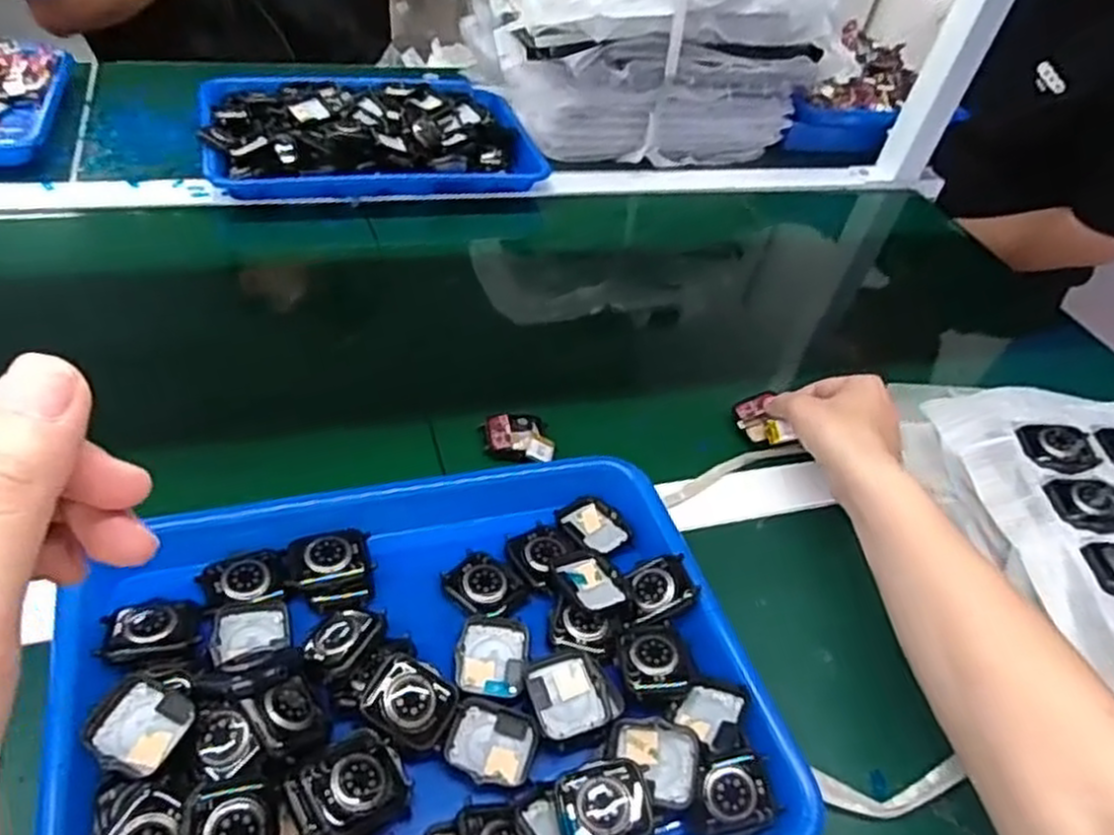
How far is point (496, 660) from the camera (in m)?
0.395
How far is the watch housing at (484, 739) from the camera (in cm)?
37.1
